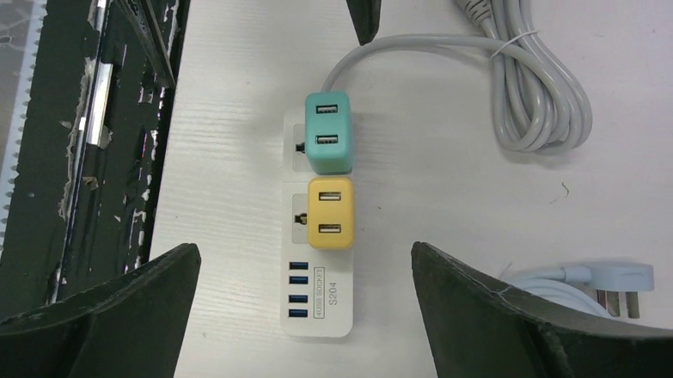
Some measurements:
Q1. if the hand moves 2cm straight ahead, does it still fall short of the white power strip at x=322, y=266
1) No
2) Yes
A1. 2

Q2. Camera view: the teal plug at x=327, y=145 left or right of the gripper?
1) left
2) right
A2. 2

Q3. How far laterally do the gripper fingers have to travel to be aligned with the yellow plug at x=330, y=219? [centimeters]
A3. right by 1.5cm

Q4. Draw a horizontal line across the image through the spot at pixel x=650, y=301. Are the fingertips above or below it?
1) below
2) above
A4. 2

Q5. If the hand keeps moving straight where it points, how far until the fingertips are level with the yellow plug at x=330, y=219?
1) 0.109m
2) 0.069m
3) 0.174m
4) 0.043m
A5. 4

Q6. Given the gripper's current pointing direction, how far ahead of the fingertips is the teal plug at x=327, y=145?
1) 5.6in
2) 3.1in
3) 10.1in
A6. 2

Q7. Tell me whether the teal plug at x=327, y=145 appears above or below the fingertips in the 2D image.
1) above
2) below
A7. 1

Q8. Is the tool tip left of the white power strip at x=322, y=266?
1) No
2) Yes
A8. 2

